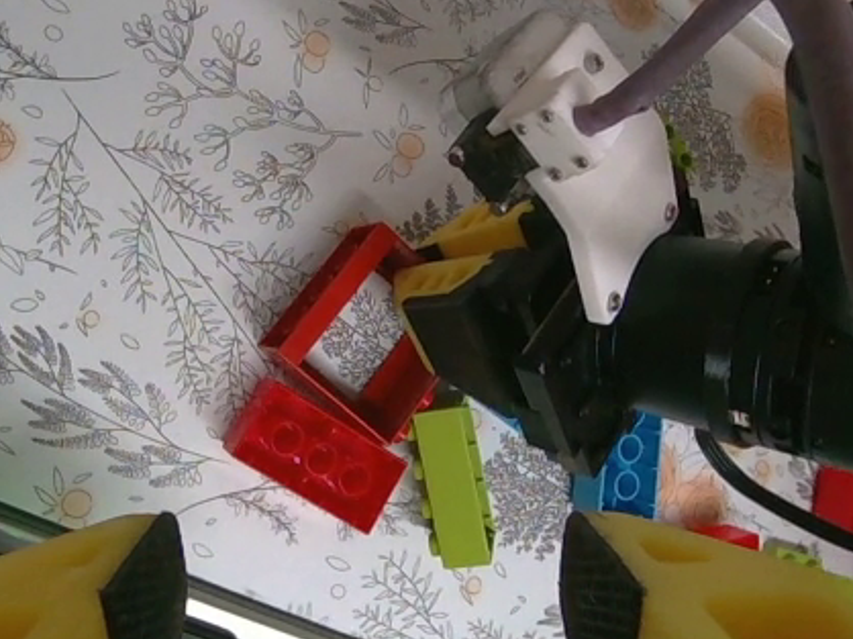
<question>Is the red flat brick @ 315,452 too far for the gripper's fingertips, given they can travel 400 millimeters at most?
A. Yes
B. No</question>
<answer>B.</answer>
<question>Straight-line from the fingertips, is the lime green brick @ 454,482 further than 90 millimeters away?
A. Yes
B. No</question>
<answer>A.</answer>
